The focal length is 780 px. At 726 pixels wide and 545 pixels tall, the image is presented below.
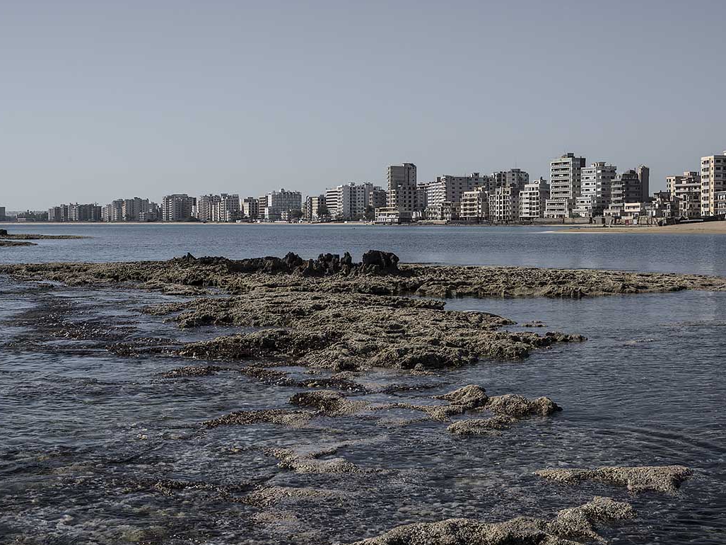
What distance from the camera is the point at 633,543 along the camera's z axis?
9670 millimetres

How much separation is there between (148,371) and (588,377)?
36.9ft

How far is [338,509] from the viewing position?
10.7 m

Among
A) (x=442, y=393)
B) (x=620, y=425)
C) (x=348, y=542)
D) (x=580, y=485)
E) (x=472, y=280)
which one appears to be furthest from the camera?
(x=472, y=280)

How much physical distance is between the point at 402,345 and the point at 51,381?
31.0 ft

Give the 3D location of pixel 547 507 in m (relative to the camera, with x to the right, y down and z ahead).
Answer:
(2.54, 3.24, 10.77)

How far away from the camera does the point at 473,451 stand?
13.3 m

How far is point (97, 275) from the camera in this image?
54.2 metres

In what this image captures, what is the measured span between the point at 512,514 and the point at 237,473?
429cm

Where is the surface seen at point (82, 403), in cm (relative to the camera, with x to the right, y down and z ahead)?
(-606, 282, 1668)

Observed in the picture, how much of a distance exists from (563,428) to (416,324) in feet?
41.0

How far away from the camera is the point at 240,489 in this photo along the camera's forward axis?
451 inches

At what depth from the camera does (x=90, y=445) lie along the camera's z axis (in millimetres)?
13533

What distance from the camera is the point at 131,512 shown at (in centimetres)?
1052

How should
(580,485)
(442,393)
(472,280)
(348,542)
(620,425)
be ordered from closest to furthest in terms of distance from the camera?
1. (348,542)
2. (580,485)
3. (620,425)
4. (442,393)
5. (472,280)

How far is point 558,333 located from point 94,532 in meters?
18.7

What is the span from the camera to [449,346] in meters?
23.0

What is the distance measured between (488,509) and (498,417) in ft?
15.3

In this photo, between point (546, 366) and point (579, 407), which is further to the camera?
point (546, 366)

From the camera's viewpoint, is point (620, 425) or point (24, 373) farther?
point (24, 373)

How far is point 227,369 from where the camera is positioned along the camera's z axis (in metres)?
20.6

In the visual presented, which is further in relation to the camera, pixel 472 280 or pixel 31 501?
pixel 472 280

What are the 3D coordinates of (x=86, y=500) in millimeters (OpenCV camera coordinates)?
(-3910, 3226, 10932)
